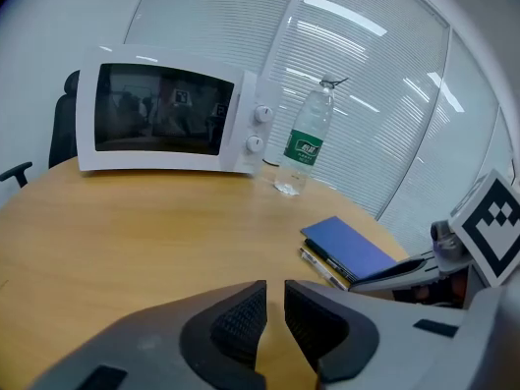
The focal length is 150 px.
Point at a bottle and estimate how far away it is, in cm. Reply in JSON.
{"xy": [311, 128], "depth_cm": 32.2}
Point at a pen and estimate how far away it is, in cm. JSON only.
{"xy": [306, 255], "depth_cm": 20.7}
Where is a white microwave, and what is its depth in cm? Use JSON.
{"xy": [153, 107], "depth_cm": 20.3}
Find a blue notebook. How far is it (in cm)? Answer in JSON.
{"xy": [345, 247], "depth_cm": 25.7}
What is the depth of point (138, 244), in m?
0.137
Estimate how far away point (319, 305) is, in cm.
6.1
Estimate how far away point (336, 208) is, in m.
0.429
